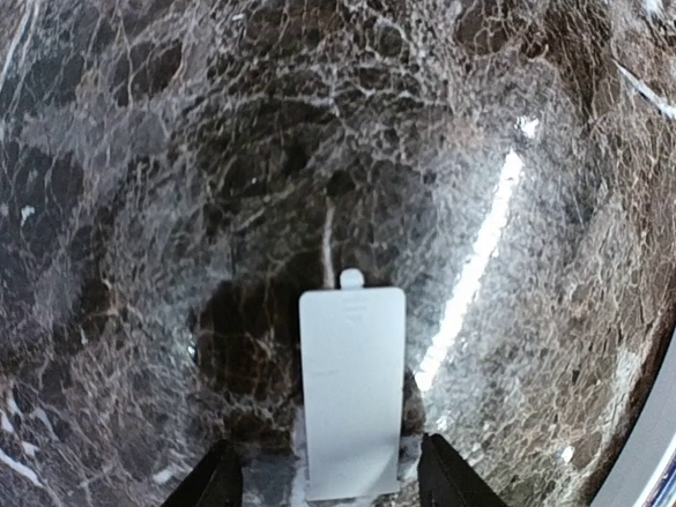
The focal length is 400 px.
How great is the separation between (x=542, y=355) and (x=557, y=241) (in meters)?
0.03

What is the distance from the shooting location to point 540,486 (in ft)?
0.36

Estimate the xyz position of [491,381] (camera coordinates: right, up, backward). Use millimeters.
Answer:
(42, -35, -99)

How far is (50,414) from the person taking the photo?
8.8cm

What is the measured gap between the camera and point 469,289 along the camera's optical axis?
0.09 m

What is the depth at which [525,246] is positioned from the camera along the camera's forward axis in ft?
0.31

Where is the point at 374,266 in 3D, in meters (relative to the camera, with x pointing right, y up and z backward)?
(0.008, -0.003, -0.090)

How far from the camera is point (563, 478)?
0.11 meters

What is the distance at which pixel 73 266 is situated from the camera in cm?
8.3

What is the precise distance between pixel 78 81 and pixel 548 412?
0.522ft

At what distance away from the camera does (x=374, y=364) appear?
0.294ft

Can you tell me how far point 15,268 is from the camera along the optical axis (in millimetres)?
81

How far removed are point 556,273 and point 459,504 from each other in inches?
2.49

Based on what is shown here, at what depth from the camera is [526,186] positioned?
0.09m

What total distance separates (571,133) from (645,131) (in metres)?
0.03

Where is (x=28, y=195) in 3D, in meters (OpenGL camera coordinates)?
(-0.079, 0.014, -0.079)

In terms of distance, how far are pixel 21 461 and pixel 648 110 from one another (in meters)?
0.23

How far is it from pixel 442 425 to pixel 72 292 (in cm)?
10.3
